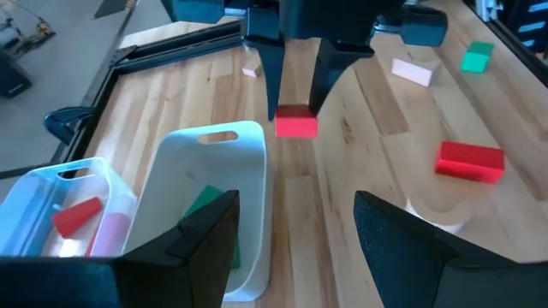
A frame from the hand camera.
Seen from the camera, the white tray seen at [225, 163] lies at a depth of 39.2 centimeters.
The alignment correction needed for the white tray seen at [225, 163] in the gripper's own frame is 8.2 centimeters to the left and 8.8 centimeters down.
